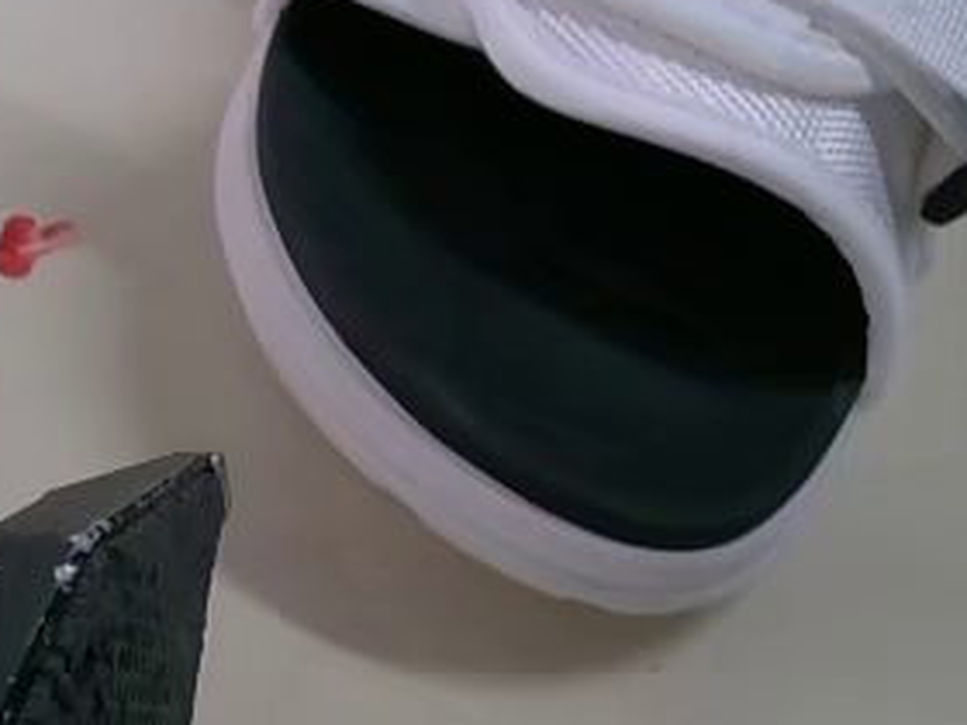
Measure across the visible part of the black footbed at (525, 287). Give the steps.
Physical size ~ 8.2 cm
Edges: (261, 160), (833, 436)
Size in pixels = sqrt((833 - 261)**2 + (436 - 160)**2) = 635 px
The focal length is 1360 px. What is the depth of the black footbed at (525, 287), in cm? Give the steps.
Distance = focal length * physical size / size in pixels = 1360 * 8.2 / 635 = 17.6 cm
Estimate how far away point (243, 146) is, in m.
0.18
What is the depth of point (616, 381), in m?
0.17
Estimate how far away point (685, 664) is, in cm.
17.4
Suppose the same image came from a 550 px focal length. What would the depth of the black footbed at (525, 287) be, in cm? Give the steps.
Distance = focal length * physical size / size in pixels = 550 * 8.2 / 635 = 7.1 cm
